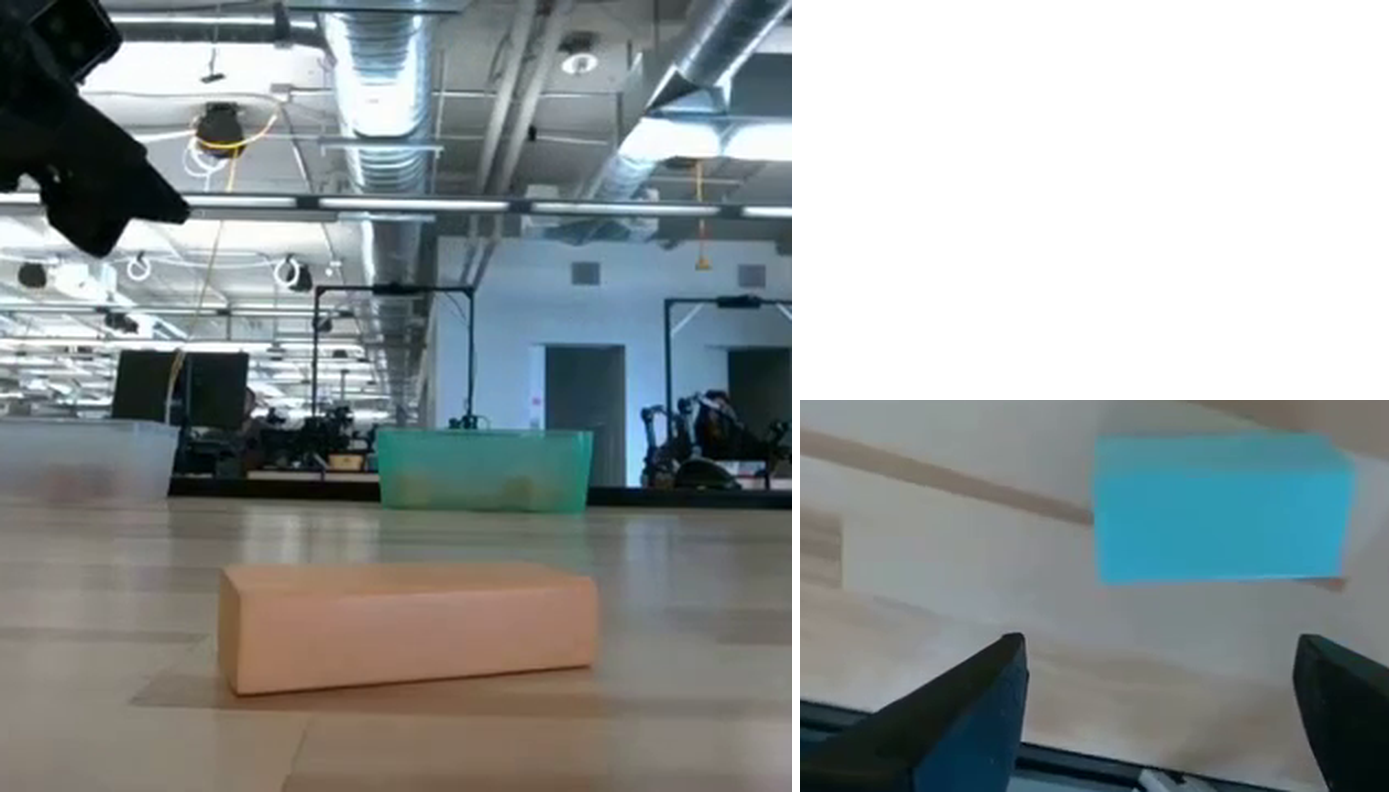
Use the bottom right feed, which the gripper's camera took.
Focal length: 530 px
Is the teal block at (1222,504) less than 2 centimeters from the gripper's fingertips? No.
